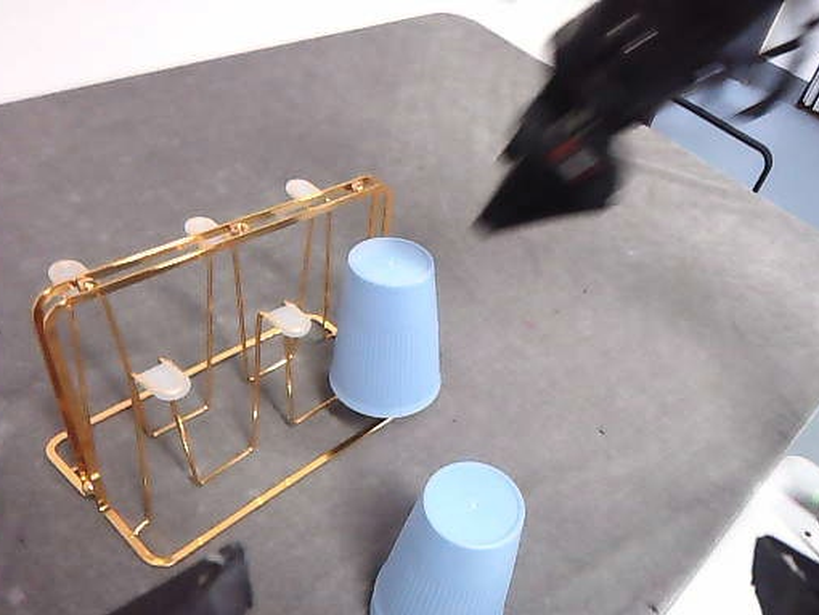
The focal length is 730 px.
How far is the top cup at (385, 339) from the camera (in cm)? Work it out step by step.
Physical span ≈ 13.2 cm
Opposite edges: (385, 238), (385, 416)
Span in pixels = 416 - 238 = 178 px
Distance from the camera = focal length * physical span / span in pixels = 730 * 13.2 / 178 = 54.1 cm
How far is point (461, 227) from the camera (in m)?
0.790
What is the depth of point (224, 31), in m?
0.894
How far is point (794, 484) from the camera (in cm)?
65.2
